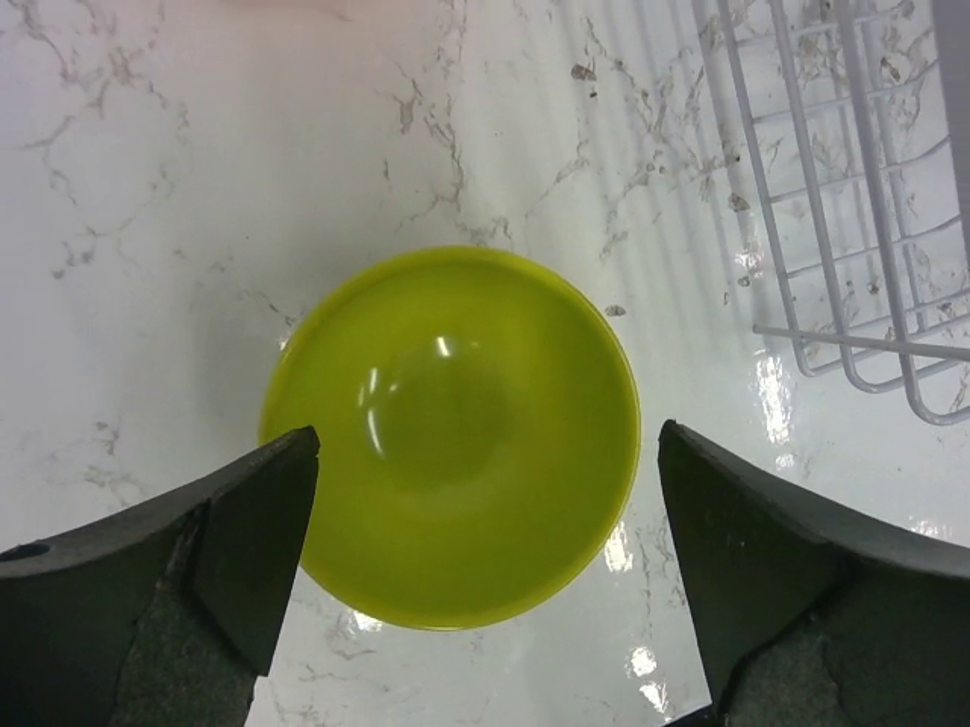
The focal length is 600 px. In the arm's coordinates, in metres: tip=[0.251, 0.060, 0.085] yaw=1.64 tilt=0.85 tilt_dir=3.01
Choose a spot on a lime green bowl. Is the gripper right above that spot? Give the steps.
Lime green bowl: at (459, 379)
Going straight down, the gripper lands at: (448, 407)
Error right in the picture ≈ 0.004 m
Error up in the picture ≈ 0.011 m
Picture right, in the arm's axes = (cos(yaw), sin(yaw)) = (cos(1.64), sin(1.64)) = (-0.069, 0.998)
Picture up, in the arm's axes = (-sin(yaw), cos(yaw)) = (-0.998, -0.069)
Move = error right * picture right + error up * picture up = 0.004 * (-0.069, 0.998) + 0.011 * (-0.998, -0.069) = (-0.011, 0.003) m
Target = tip + move = (0.251, 0.060) + (-0.011, 0.003) = (0.240, 0.063) m
Distance to move = sqrt((-0.011)^2 + 0.003^2) = 0.011 m
Lined up (within 0.02 m)? 0.011 < 0.02, so yes
